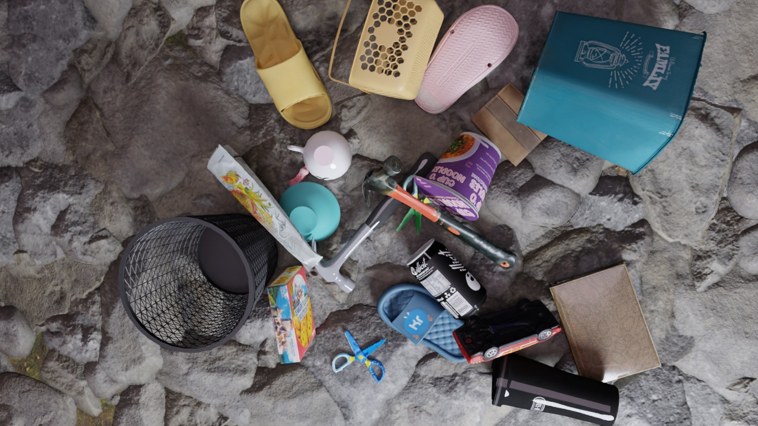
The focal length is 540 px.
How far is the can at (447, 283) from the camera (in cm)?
100.7
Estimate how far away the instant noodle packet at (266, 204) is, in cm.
99.5
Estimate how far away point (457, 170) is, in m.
0.897
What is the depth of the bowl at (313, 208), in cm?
102.3
